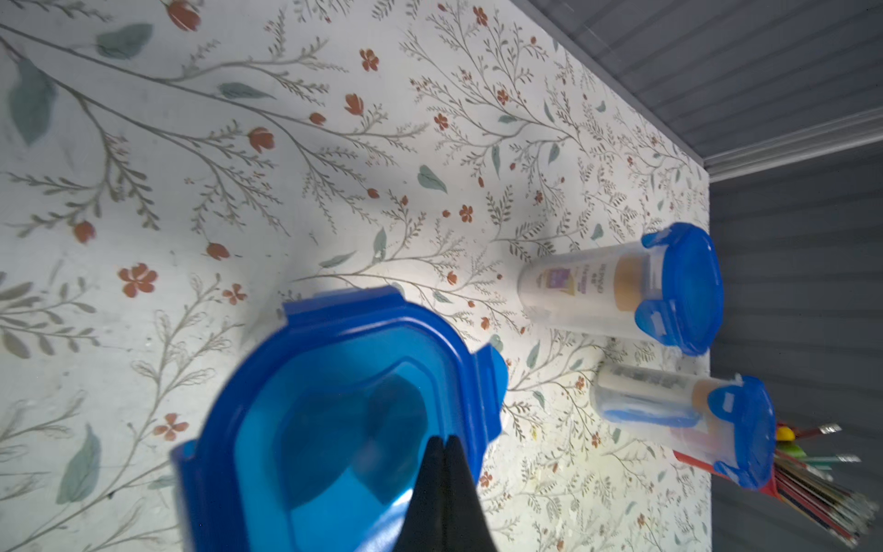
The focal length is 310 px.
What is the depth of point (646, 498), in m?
0.443
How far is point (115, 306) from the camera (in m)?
0.164
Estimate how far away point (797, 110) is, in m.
0.503
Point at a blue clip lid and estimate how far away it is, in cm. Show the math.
Position in the image: (682, 319)
Opposite edges: (676, 345), (686, 223)
Apparent size = sqrt((686 - 676)^2 + (345 - 223)^2) = 122 px
Actual size: about 8.1 cm
Distance from the camera = focal length * actual size / apparent size = 310 * 8.1 / 122 = 20.6 cm
